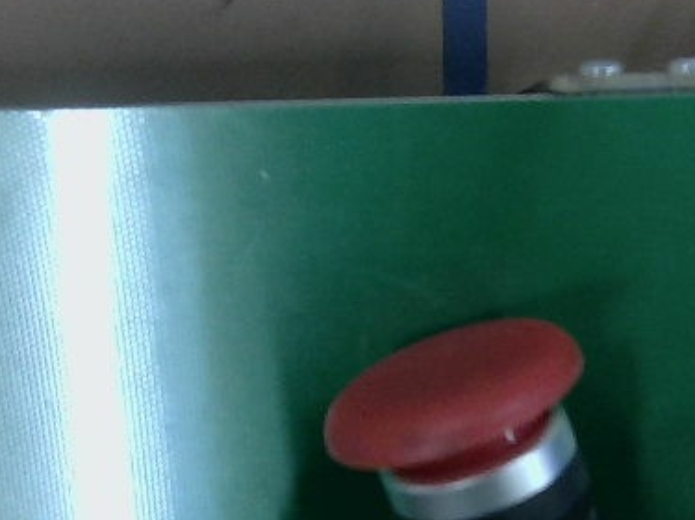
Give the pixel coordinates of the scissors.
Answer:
no scissors visible
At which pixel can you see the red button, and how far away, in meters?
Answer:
(460, 413), 0.123 m
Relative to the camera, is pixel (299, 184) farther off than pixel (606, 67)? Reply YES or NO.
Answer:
NO
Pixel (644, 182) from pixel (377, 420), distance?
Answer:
around 0.057 m
